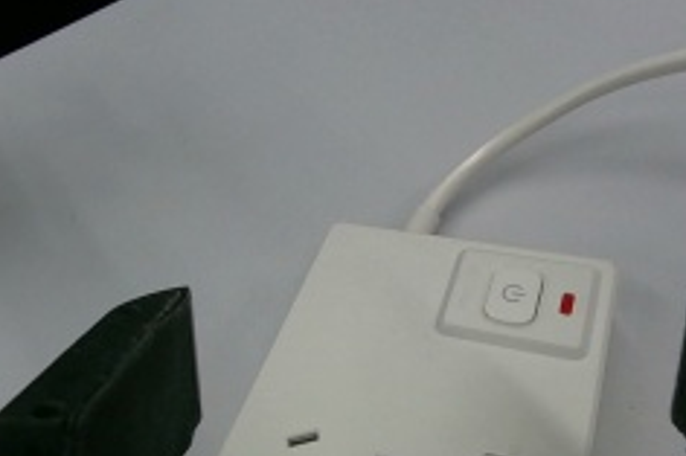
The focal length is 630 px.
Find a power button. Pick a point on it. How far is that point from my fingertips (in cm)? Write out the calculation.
Where the fingertips would meet: at (429, 315), depth ≈ 11.2 cm
Power button: at (510, 306), depth ≈ 16.3 cm
Ahead = object depth - fingertip depth = 16.3 - 11.2 = 5.1 cm
Right of the fingertips ≈ 2.5 cm
Down from the fingertips ≈ 0.1 cm
Distance = √(ahead² + right² + down²) = √(5.1² + 2.5² + 0.1²) = 5.7 cm
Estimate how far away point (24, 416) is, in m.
0.06
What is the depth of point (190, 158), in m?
0.27
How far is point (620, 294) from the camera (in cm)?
19.0
